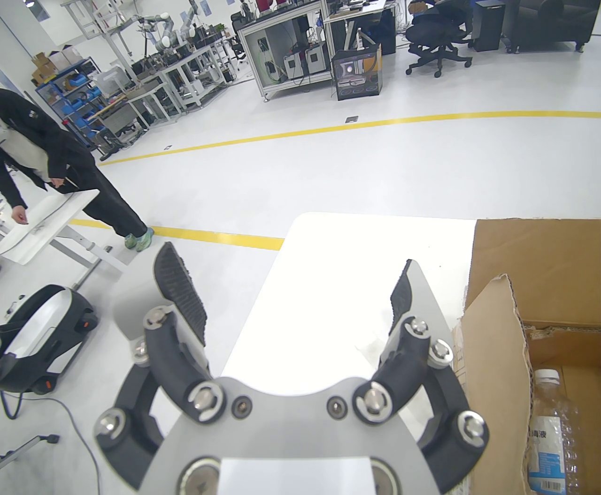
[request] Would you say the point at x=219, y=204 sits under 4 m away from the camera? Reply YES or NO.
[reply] YES
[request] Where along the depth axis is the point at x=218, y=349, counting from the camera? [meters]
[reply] 1.16 m
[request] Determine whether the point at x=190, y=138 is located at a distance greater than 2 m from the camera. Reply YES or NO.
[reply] YES
